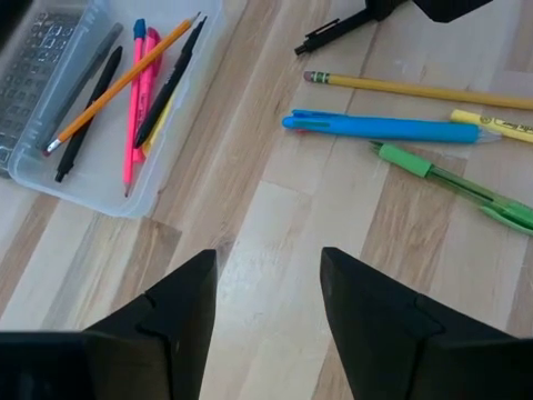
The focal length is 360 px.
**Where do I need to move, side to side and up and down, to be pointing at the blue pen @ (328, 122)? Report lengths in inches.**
Right 2.2 inches; up 0.8 inches

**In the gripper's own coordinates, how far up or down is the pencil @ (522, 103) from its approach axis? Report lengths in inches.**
Up 1.4 inches

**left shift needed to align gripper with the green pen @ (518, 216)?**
No

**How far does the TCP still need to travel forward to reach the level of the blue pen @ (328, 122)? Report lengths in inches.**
6.9 inches

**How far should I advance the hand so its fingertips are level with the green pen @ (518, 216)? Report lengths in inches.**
4.2 inches

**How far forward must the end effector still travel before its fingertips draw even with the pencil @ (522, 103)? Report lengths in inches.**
6.0 inches

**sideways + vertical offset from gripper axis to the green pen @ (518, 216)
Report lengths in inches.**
Right 6.4 inches; down 1.1 inches

